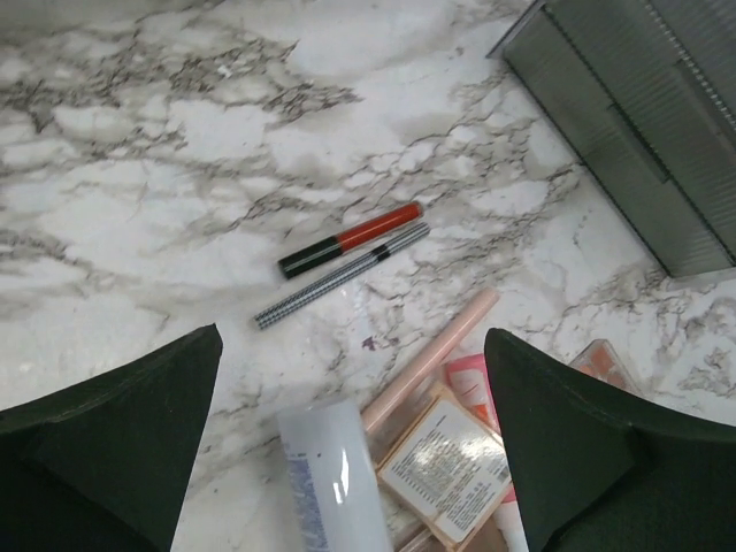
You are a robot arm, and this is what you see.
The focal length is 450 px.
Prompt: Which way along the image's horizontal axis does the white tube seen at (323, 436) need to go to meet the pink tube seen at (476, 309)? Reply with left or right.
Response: right

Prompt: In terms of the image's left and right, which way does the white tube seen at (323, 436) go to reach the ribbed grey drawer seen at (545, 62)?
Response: right

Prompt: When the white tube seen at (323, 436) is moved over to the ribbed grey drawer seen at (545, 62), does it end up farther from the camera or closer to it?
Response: farther

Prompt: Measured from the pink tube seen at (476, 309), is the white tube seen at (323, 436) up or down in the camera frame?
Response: down

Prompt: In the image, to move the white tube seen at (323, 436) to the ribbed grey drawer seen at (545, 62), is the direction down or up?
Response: up

